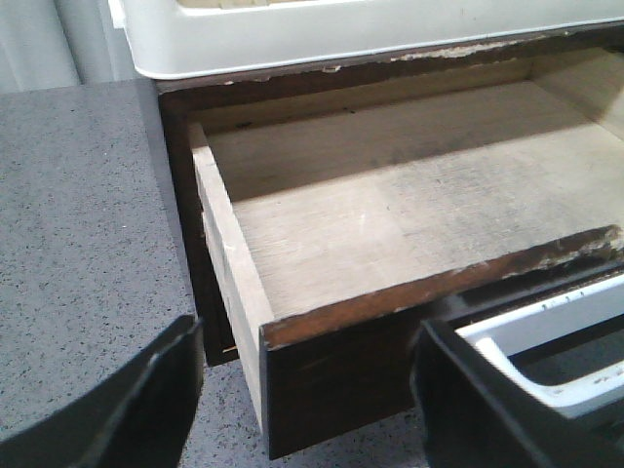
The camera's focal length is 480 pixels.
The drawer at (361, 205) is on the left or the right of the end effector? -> right
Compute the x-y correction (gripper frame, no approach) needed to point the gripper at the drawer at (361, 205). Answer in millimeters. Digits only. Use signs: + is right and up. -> (33, -26)
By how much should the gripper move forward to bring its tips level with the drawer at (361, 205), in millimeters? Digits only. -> 181
